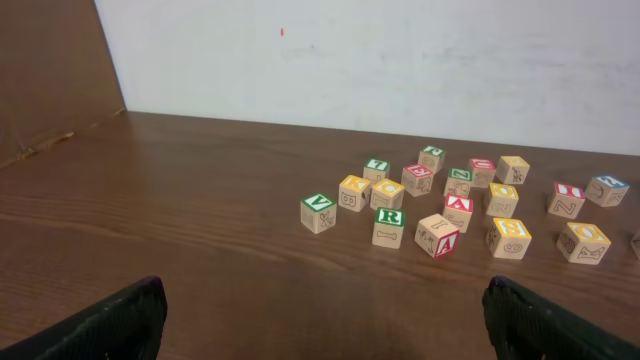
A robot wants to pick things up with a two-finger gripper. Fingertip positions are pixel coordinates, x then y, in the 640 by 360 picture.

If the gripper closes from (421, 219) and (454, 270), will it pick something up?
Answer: Yes

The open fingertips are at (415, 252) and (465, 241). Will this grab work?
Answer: Yes

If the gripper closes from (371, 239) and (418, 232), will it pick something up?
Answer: No

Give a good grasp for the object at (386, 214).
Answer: [[366, 226], [410, 232]]

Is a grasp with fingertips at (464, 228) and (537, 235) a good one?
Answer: No

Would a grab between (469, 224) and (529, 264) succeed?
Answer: No

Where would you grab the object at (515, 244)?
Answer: [[467, 244], [545, 253]]

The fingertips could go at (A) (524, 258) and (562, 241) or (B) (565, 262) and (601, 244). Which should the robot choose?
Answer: B

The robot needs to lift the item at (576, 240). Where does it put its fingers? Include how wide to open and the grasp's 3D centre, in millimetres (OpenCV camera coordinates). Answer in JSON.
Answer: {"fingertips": [[542, 246], [614, 252]], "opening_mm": 71, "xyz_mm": [270, 72, 339]}

